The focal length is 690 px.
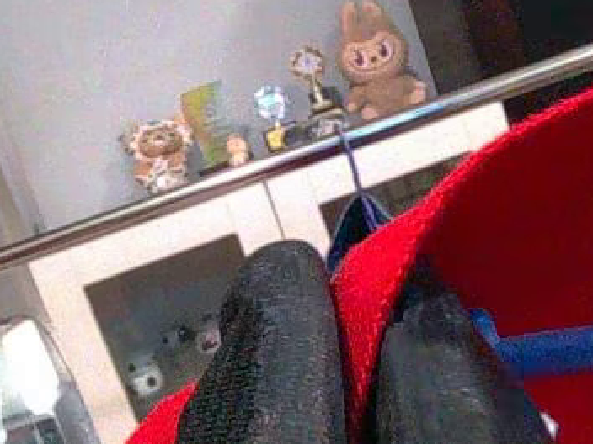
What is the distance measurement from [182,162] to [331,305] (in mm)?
1156

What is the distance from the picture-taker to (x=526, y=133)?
0.257 ft

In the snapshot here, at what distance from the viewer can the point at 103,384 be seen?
92.9 centimetres

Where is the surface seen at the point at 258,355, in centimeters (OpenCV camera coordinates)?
(-0.4, 1.3, 6.5)

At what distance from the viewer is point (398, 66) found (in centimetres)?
123.6

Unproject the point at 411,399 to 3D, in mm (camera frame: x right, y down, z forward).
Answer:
(10, 16, 60)

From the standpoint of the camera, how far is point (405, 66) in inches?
49.03

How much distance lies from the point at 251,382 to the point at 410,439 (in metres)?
0.01

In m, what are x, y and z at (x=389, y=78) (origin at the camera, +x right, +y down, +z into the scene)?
(0.170, -0.259, 1.238)

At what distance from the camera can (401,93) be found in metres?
1.24

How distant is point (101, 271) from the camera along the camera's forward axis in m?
0.92

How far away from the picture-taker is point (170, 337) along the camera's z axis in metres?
0.99

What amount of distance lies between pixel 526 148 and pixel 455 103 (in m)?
0.56

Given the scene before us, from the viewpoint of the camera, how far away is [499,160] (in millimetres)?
80

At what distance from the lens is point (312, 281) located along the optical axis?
0.249 ft
